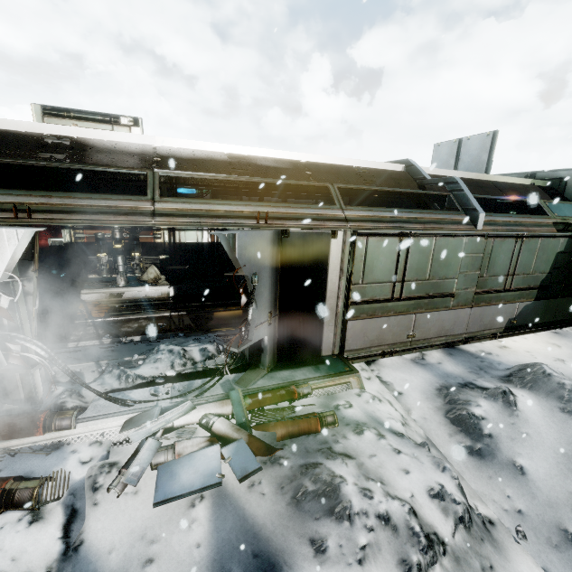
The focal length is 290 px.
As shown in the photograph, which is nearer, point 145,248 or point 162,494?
point 162,494

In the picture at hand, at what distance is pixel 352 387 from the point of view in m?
5.54

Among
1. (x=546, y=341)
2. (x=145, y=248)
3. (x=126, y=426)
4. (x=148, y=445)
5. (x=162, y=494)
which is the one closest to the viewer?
(x=162, y=494)

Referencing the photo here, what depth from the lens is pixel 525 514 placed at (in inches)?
152

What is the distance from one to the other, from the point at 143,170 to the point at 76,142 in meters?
2.15

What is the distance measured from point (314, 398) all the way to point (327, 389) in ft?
1.12

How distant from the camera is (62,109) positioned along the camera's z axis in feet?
26.2

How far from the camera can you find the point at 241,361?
5.88 metres

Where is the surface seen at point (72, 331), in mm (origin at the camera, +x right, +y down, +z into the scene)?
(-5824, 1236, 7880)

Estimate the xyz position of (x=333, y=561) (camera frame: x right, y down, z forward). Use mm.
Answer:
(459, 2635, 2769)

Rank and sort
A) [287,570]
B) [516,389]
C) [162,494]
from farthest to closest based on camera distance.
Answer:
[516,389] → [162,494] → [287,570]

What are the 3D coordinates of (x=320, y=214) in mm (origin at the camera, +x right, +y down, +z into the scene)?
(688, -1424, 5774)

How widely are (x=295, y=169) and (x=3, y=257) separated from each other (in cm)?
597

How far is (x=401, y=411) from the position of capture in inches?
209

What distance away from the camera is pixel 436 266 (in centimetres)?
653

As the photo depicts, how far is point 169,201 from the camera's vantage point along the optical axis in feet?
16.0

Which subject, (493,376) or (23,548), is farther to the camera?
(493,376)

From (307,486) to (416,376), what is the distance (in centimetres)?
375

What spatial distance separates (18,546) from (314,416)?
11.3 feet

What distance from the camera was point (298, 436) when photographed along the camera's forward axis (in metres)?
4.25

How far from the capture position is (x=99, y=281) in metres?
11.0

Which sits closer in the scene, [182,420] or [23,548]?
[23,548]

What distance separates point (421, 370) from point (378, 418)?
2172 mm
